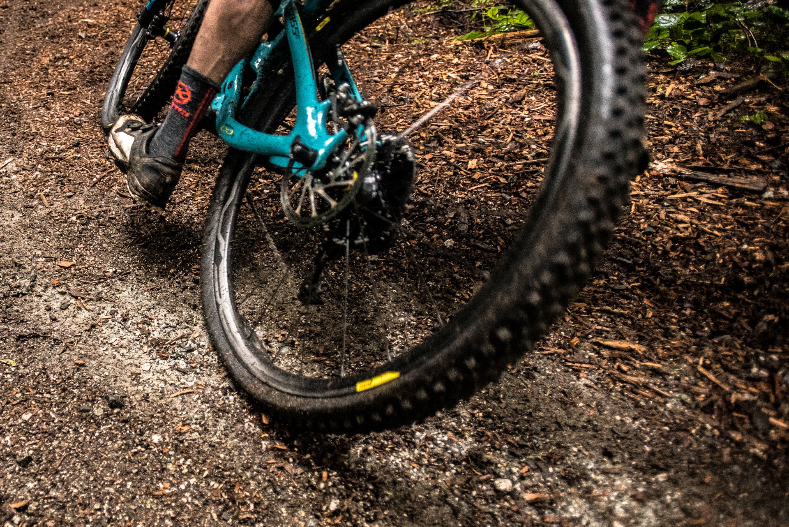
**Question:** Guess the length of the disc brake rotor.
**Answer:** about 17.9 cm

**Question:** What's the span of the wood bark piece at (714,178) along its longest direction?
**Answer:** about 19.7 cm

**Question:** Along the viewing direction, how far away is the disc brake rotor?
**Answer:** about 95.4 cm

